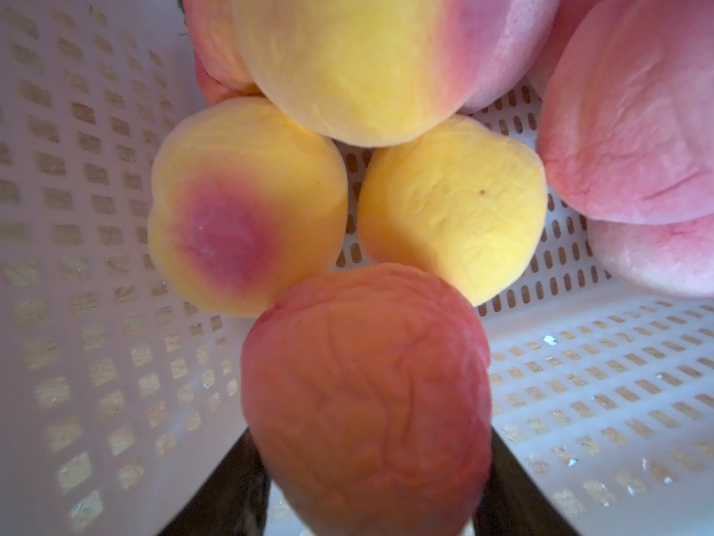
For this image, is the camera closer to the spot at pixel <30, 110> or not, when compared with the spot at pixel <645, 355>? yep
Looking at this photo, what's the depth of the spot at pixel <115, 196>? Seen from the camera, the spot at pixel <115, 196> lies at a depth of 108mm.
Is the spot at pixel <405, 421> further back in the scene than the spot at pixel <408, 198>? nope
The spot at pixel <645, 355> is how far from the spot at pixel <405, 421>? As the crow flies, the spot at pixel <405, 421> to the spot at pixel <645, 355> is 148mm.
What's the distance to the spot at pixel <401, 173> from the camera position? The estimated depth of the spot at pixel <401, 173> from the camera is 111mm.
Give me the range from the camera to the spot at pixel <83, 431>. The distance between the camera and the spot at pixel <83, 431> comes out to 84mm.
